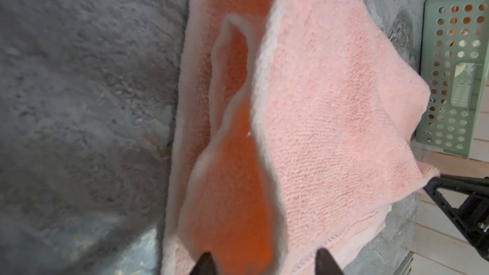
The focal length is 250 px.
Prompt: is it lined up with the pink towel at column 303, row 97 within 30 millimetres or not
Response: no

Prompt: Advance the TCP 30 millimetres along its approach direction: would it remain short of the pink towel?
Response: yes

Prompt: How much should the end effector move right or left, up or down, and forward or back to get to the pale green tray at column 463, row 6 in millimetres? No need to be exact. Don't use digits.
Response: two hundred seventy-four millimetres to the right, then sixty-one millimetres up, then three hundred four millimetres forward

